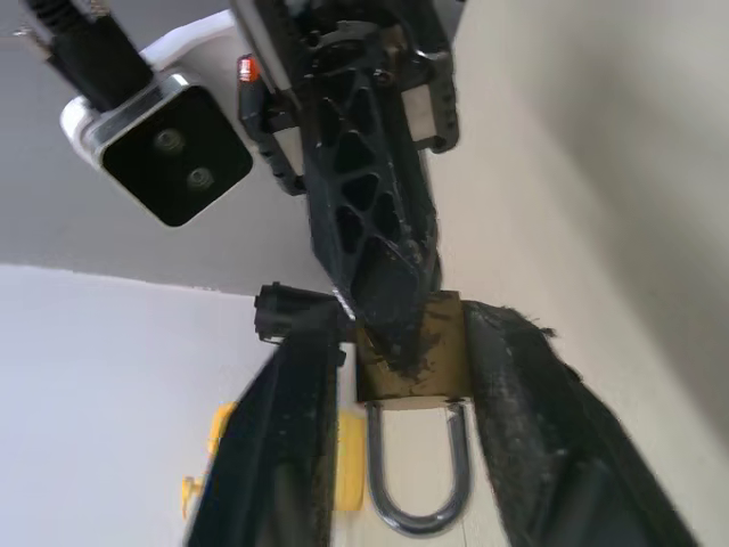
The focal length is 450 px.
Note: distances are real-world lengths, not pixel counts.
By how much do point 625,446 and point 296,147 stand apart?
0.11 meters

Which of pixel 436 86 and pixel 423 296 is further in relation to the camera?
pixel 436 86

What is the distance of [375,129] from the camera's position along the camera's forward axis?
9.8cm

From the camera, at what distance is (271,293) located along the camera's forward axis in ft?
2.26

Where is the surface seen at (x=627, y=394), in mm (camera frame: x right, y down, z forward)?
(113, 49, 191)

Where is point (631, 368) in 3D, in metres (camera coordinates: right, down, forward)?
(0.115, 0.038, 0.191)

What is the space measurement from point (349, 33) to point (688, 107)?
15.4cm

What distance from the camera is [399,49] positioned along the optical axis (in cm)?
11.1

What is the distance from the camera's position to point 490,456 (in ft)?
0.27

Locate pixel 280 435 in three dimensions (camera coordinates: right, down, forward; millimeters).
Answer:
(-12, 22, 64)

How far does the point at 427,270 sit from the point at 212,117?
0.325ft

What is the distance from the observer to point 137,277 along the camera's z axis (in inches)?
35.78

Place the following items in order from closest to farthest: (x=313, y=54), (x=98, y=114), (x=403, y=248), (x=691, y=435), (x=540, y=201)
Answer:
1. (x=403, y=248)
2. (x=313, y=54)
3. (x=98, y=114)
4. (x=691, y=435)
5. (x=540, y=201)

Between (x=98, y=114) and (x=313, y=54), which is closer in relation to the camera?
(x=313, y=54)

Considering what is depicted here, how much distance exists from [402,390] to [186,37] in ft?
0.40

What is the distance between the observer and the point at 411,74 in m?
0.11

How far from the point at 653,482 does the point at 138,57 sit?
156 mm

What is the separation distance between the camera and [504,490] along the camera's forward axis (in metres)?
0.08

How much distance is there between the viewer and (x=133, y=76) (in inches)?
5.14

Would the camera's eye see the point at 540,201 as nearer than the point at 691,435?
No

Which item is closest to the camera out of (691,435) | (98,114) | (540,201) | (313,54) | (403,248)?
(403,248)

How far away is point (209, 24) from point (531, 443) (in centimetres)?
14.3

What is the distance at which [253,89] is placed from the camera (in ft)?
0.40
